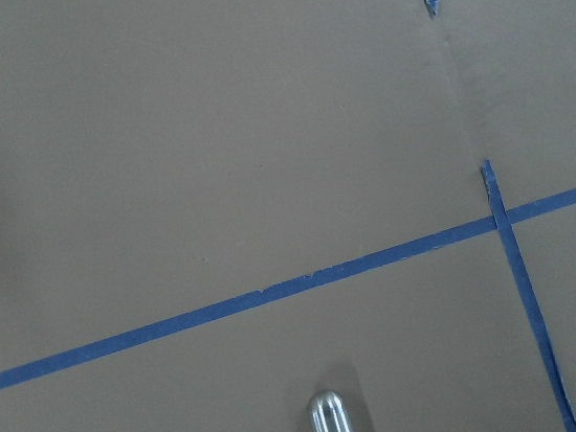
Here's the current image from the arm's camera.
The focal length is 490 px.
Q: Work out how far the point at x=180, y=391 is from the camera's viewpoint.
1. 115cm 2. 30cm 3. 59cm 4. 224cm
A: 2. 30cm
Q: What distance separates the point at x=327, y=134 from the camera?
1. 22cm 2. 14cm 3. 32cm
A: 3. 32cm
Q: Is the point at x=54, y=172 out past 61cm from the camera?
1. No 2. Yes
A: 1. No
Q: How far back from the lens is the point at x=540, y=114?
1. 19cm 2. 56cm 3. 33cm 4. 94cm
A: 3. 33cm
